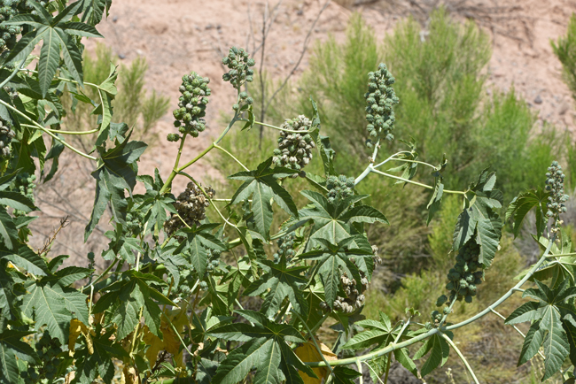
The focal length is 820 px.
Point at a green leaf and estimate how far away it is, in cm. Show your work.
Pixel: (114, 180)
Opposite edges: (85, 240), (128, 135)
Size in the image = √((128 − 85)² + (240 − 135)²) = 113 px
Actual size ≈ 19.8 cm
Distance from the camera = focal length × actual size / size in the image = 820 × 19.8 / 113 = 143.7 cm
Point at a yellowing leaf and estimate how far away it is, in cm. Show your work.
Pixel: (167, 337)
Opposite edges: (151, 365), (182, 307)
Size in the image = √((182 − 151)² + (365 − 307)²) = 66 px
Actual size ≈ 13.9 cm
Distance from the camera = focal length × actual size / size in the image = 820 × 13.9 / 66 = 172.7 cm
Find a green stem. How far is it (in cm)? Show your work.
Pixel: (414, 182)
Opposite edges: (369, 171), (465, 194)
Size in the image = √((465 − 369)² + (194 − 171)²) = 99 px
Actual size ≈ 18.9 cm
Distance from the camera = focal length × actual size / size in the image = 820 × 18.9 / 99 = 156.5 cm
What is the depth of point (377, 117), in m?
1.654
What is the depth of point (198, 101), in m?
1.540
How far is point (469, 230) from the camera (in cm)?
153.1
